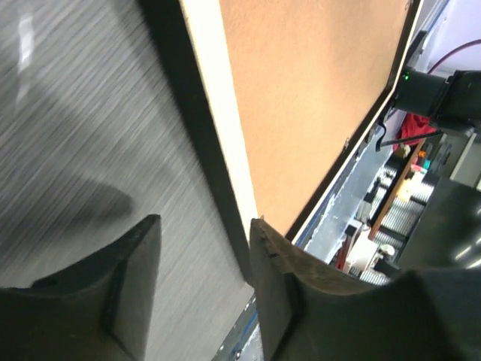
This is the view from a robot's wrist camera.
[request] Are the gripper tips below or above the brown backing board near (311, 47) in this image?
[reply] The gripper tips appear below the brown backing board near (311, 47) in the image.
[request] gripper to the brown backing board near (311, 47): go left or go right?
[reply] The brown backing board near (311, 47) lies to the gripper's right.
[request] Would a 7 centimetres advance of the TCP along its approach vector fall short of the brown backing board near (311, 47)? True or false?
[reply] True.
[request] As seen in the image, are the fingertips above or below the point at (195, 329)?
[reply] In the image, the fingertips are above the point at (195, 329).
